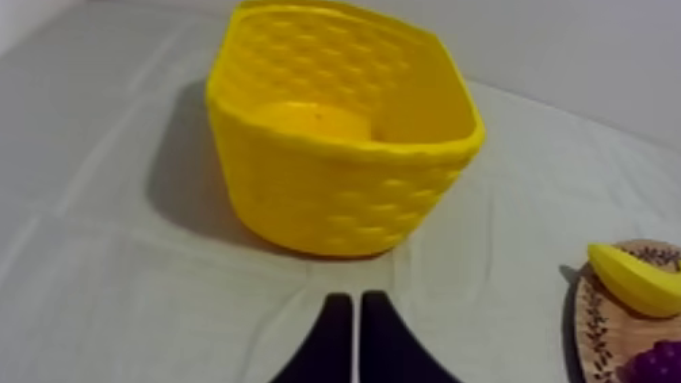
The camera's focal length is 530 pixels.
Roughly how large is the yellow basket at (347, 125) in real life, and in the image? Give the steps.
True size ~ 17.5 cm
Edges: (207, 89), (458, 172)
Size in the image = sqrt((458 - 207)**2 + (172 - 89)**2) = 264 px
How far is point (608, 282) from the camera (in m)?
0.41
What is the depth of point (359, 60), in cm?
49.6
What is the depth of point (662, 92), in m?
0.67
